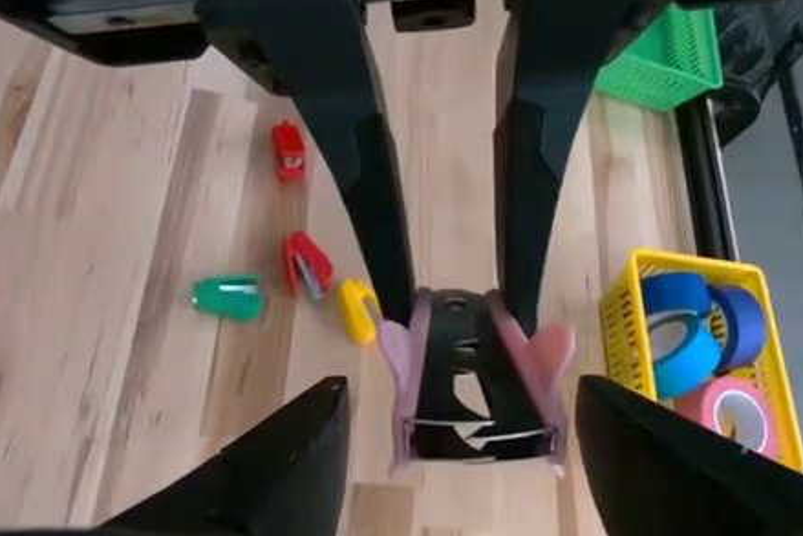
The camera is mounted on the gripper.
- State the lateral offset of the tape rolls seen at (703, 341) with respect to the gripper tips. I need it in centimeters. Use signs: + is left.
= -17.1
- Ignoring left-right and up-down, how far ahead of the fingers along the tool axis is the tape rolls seen at (703, 341) (centimeters)?
= 24.5
